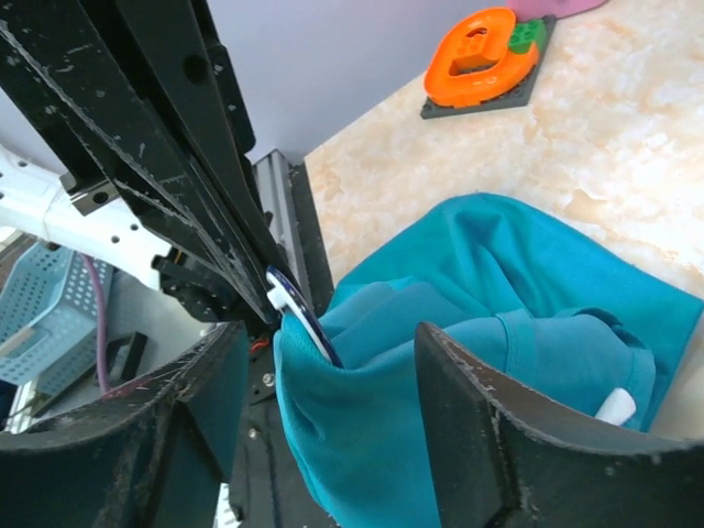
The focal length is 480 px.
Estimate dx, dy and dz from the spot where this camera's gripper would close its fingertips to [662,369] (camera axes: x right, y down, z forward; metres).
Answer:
(0.202, 0.044, 0.150)

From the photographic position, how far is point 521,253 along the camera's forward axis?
39.5 centimetres

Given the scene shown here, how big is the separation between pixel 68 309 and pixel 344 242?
1.424ft

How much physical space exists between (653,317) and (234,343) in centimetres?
29.2

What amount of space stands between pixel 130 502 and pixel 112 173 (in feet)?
0.449

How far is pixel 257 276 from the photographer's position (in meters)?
0.156

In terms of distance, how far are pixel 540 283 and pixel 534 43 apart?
0.281 m

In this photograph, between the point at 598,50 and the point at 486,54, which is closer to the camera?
the point at 598,50

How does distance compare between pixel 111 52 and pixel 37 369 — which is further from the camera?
pixel 37 369

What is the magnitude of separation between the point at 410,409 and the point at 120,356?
591mm

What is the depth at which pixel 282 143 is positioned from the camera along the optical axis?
2.425 feet

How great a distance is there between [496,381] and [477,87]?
48.4 cm

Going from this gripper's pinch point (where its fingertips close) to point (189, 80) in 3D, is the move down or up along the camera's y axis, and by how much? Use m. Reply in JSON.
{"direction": "up", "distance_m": 0.077}

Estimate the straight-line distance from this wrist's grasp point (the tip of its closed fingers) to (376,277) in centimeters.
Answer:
33.0

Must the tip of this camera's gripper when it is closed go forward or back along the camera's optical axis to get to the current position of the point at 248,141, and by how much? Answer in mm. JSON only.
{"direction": "forward", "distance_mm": 58}

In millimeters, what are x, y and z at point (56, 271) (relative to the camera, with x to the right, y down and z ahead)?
(-591, 15, 930)

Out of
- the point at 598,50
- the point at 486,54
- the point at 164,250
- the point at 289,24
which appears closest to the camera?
the point at 164,250

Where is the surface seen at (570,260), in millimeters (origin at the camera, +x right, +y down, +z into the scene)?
(166, -3, 366)

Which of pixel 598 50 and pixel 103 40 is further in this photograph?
pixel 598 50

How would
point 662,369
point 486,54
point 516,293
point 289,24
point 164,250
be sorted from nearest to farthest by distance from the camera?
point 662,369 → point 516,293 → point 164,250 → point 486,54 → point 289,24

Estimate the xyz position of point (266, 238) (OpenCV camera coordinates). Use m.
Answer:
(-0.028, -0.008, 0.156)

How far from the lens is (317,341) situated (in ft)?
0.472

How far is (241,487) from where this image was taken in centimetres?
43.1

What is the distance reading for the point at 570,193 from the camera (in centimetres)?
41.7

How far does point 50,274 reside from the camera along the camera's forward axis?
0.917m

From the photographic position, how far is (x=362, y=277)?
0.486m

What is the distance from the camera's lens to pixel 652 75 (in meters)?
0.433
